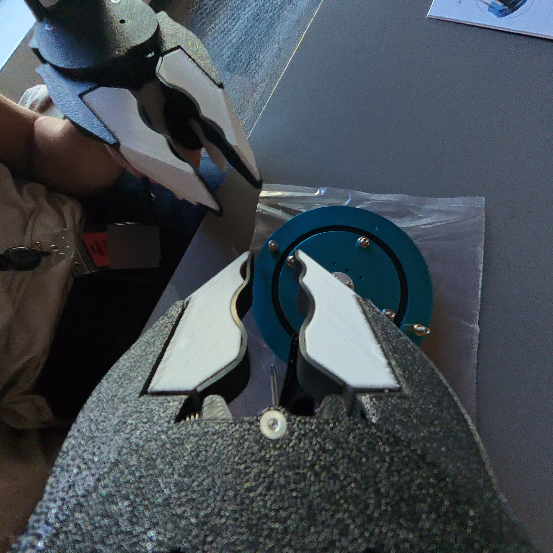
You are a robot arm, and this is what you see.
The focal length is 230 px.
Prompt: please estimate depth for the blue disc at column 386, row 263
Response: The estimated depth of the blue disc at column 386, row 263 from the camera is 15.7 centimetres.

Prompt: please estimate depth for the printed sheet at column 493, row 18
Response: The estimated depth of the printed sheet at column 493, row 18 from the camera is 20.8 centimetres.

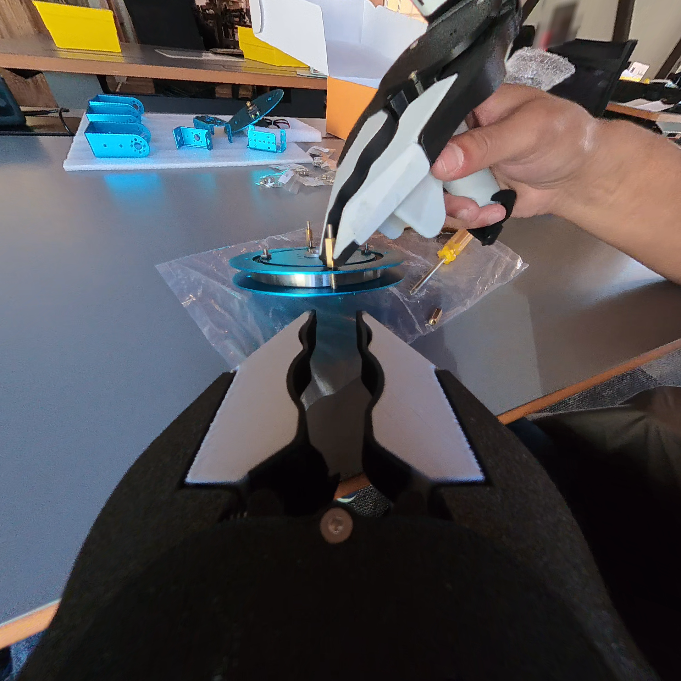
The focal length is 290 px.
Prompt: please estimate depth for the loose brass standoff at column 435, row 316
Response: The estimated depth of the loose brass standoff at column 435, row 316 from the camera is 21.6 centimetres.

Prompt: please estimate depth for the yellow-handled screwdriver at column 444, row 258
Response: The estimated depth of the yellow-handled screwdriver at column 444, row 258 from the camera is 27.2 centimetres.

